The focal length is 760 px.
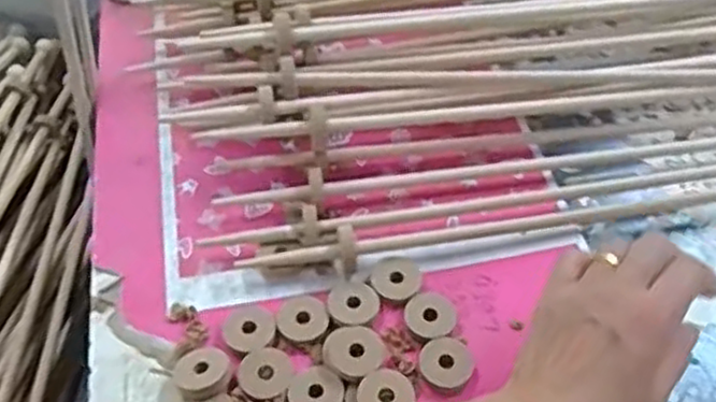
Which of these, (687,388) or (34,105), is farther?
(34,105)

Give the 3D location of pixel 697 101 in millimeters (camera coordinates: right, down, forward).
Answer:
(289, -85, 643)

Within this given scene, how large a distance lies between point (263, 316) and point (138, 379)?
0.09 metres

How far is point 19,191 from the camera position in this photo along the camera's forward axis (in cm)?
70.9

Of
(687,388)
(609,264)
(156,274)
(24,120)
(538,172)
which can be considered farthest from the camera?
(24,120)

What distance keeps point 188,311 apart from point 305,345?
0.09m

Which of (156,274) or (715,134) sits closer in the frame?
(156,274)

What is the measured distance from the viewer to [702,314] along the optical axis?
1.714 ft

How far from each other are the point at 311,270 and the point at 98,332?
0.15 meters

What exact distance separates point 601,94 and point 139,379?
438 millimetres

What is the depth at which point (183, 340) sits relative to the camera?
50.5 cm

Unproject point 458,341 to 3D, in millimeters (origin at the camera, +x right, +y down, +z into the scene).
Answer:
(66, 93, 498)

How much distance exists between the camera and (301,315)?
0.51 meters

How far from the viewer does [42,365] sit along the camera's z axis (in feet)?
2.12

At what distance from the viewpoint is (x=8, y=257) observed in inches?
26.72

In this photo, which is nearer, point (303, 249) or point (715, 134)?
point (303, 249)

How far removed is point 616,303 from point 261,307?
234 millimetres

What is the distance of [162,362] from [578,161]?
34.9 cm

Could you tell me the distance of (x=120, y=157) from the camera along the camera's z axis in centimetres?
60.1

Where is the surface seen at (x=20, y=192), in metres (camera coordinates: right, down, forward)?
(-0.316, -0.008, 0.708)

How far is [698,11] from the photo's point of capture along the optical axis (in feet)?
2.29

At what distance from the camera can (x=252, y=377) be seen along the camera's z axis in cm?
48.1

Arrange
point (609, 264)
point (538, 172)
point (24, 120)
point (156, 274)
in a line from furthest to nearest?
point (24, 120) > point (538, 172) > point (156, 274) > point (609, 264)
